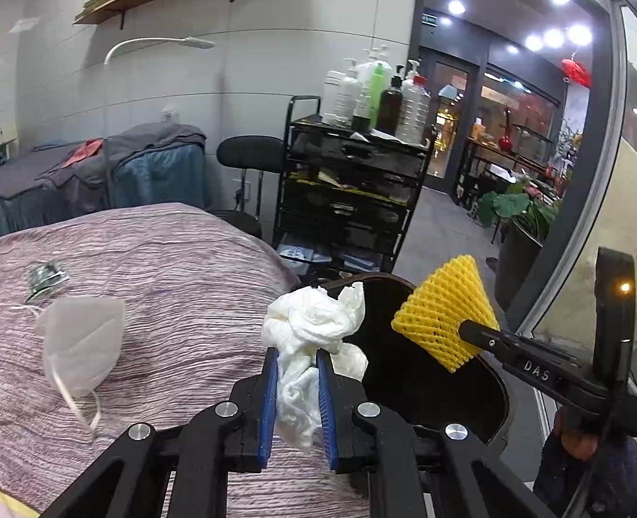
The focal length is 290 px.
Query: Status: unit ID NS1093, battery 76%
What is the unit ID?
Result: The unit ID is NS1093.
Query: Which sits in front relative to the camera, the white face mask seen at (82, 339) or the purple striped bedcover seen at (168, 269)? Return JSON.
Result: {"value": "white face mask"}
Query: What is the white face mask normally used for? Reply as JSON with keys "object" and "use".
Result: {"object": "white face mask", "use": "covering the nose and mouth"}
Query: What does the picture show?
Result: A gripper holds a crumpled white cloth or tissue beside a bed and a dark bin, with a trolley of bottles behind, while another gripper holds yellow foam netting.
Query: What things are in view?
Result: Beds, face mask, bin, trolley, bottles, stool, lamp, plant
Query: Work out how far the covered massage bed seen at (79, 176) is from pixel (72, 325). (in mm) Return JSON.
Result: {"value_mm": 705}
